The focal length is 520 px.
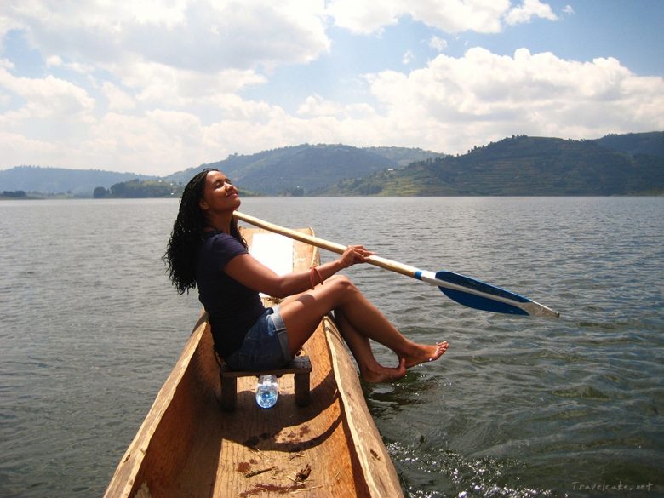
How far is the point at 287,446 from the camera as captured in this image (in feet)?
16.0

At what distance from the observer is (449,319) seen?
11.8 metres

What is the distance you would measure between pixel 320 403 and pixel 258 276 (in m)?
1.67

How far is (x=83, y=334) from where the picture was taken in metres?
11.5

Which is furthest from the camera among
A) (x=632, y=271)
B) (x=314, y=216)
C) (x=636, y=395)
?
(x=314, y=216)

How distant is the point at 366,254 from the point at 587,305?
29.5 feet

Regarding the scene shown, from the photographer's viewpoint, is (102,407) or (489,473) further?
(102,407)

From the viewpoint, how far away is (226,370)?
516 cm

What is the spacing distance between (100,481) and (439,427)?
407cm

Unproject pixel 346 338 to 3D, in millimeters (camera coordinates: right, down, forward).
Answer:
(195, 1168, 6762)

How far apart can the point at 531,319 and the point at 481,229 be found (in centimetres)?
2726

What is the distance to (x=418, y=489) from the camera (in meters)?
5.27

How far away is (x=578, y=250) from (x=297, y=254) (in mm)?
16601

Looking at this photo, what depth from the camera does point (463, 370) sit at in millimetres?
8586

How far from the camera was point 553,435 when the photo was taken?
248 inches

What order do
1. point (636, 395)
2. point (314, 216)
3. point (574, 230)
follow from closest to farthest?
1. point (636, 395)
2. point (574, 230)
3. point (314, 216)

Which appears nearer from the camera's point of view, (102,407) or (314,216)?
(102,407)

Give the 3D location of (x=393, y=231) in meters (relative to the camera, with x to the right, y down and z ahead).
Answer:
(4.50, -1.30, 37.72)

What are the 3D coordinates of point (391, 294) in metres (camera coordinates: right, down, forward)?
(1.66, 1.29, 14.52)

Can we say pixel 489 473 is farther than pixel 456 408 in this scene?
No

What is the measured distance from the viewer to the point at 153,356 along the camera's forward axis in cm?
998

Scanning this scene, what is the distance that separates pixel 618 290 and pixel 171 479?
13.8 metres

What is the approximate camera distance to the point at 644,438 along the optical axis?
614 centimetres
